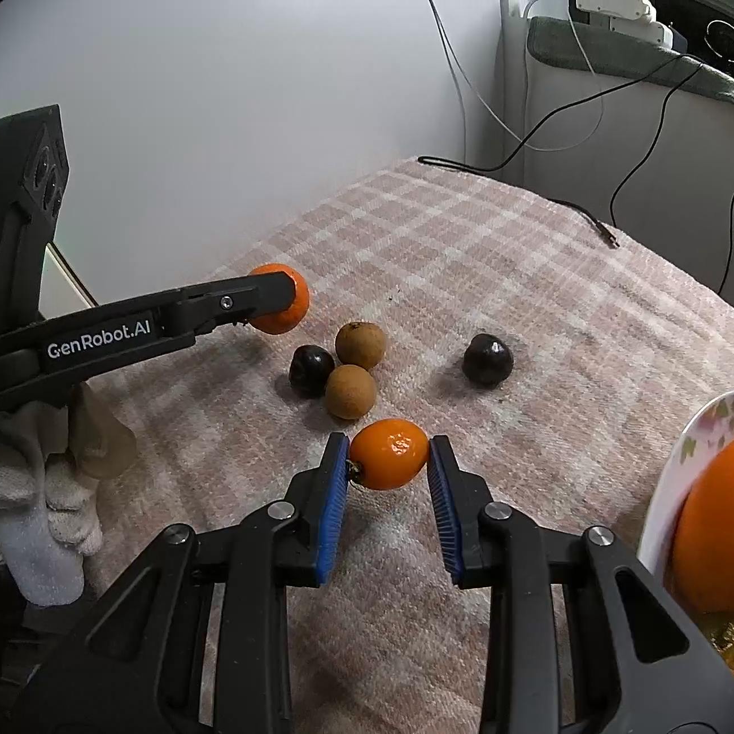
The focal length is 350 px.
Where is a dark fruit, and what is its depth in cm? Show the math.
Location: (312, 363)
Edge pixels: (299, 395), (320, 346)
Apparent size = sqrt((320 - 299)**2 + (395 - 346)**2) = 53 px
True size ~ 2.7 cm
Depth = focal length * true size / apparent size = 350 * 2.7 / 53 = 17.8 cm
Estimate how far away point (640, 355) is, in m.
0.165
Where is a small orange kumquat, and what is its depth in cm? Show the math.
Location: (389, 461)
Edge pixels: (388, 418), (388, 490)
Apparent size = 490 - 418 = 72 px
True size ~ 2.7 cm
Depth = focal length * true size / apparent size = 350 * 2.7 / 72 = 13.1 cm
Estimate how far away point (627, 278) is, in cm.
20.1
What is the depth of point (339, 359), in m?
0.179
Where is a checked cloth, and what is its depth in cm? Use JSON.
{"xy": [496, 254], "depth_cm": 22.7}
